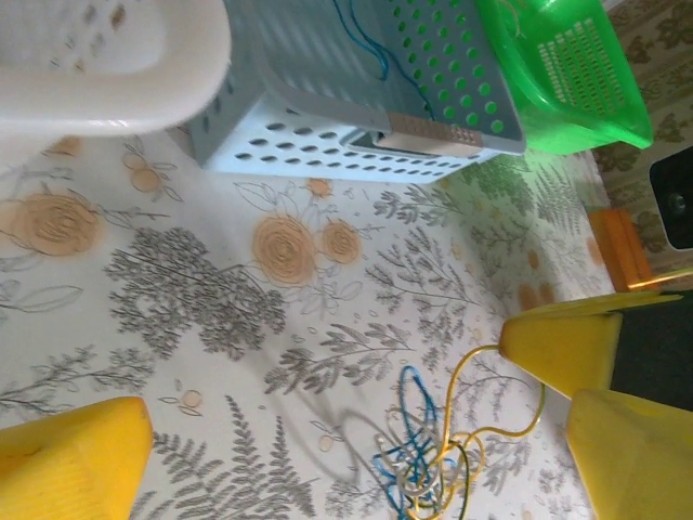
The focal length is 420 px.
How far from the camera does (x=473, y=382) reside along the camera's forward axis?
305mm

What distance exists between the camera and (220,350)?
0.639 ft

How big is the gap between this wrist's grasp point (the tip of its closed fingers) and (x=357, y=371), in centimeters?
15.1

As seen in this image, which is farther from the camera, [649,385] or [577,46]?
[577,46]

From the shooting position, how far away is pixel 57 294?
16.1 centimetres

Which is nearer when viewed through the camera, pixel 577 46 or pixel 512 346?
pixel 512 346

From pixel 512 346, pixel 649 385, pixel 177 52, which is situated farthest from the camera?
pixel 512 346

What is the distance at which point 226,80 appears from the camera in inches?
6.91

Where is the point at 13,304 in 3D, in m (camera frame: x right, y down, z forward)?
(-0.122, 0.016, 0.152)

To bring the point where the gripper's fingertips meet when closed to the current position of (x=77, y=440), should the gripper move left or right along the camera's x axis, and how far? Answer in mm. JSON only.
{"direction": "left", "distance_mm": 48}

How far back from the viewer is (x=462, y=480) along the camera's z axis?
0.268m

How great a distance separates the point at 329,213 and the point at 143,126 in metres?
0.174

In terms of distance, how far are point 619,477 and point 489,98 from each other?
277 mm

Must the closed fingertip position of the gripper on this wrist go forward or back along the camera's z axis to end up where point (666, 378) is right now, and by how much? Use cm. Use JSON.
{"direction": "forward", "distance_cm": 4.0}

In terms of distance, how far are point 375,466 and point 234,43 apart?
217 mm

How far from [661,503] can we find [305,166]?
20.9 cm

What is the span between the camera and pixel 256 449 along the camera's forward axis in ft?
0.630

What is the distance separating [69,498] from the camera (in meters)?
0.067

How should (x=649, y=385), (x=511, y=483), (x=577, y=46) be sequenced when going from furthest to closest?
1. (x=577, y=46)
2. (x=511, y=483)
3. (x=649, y=385)

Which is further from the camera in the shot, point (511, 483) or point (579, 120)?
point (579, 120)

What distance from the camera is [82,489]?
0.070 metres

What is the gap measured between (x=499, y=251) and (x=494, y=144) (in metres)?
0.155

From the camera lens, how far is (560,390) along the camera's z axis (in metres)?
0.145

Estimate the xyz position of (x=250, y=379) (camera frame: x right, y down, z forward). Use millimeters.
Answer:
(-47, 57, 200)

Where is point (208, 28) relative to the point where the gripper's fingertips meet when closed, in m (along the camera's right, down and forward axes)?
(-0.039, -0.095, 0.016)

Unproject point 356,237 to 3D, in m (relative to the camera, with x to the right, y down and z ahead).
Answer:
(0.004, -0.015, 0.274)

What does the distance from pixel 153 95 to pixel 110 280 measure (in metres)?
0.108
